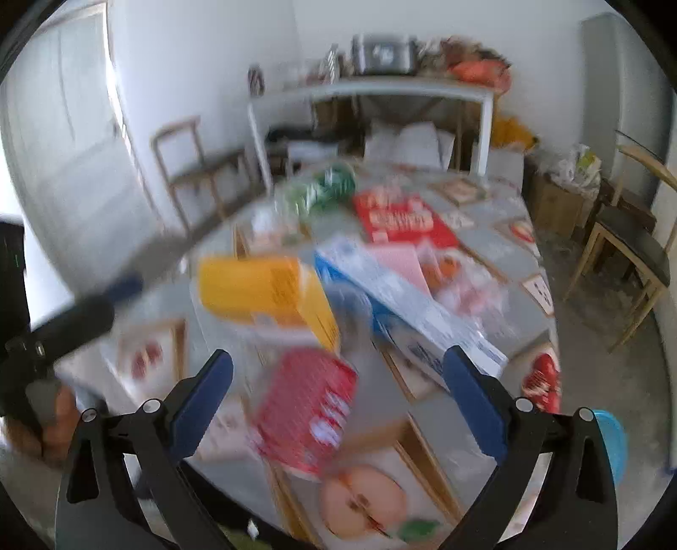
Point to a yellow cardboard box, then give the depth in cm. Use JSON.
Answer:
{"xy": [267, 296], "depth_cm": 14.4}

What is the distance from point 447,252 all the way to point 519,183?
153.9 centimetres

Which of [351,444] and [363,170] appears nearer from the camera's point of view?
[351,444]

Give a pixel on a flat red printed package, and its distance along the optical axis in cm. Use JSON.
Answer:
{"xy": [402, 220], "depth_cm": 41.4}

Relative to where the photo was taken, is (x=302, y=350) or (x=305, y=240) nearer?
(x=302, y=350)

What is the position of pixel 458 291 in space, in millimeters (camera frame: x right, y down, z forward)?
(157, 14, 305)

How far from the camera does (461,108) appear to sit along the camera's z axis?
1.247m

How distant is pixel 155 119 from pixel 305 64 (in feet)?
3.149

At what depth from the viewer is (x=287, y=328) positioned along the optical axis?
0.163 meters

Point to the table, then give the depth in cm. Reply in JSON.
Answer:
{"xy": [499, 262], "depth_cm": 33.1}

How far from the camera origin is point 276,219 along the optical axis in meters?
0.397

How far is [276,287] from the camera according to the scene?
0.143 m

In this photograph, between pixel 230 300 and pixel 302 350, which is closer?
pixel 230 300

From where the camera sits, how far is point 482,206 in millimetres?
459

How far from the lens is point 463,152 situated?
1400 mm

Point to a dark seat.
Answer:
[635,250]

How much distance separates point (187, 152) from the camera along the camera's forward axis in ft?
4.430

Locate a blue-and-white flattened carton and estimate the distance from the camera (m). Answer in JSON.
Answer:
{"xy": [406, 296], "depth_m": 0.216}

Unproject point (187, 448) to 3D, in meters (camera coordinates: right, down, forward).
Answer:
(-0.048, 0.055, 0.062)

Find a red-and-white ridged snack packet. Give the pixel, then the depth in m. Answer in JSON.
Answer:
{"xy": [309, 415], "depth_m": 0.156}

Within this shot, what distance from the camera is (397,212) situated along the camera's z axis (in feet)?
1.424

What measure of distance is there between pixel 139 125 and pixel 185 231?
0.795m

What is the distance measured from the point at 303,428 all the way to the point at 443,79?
3.372 ft
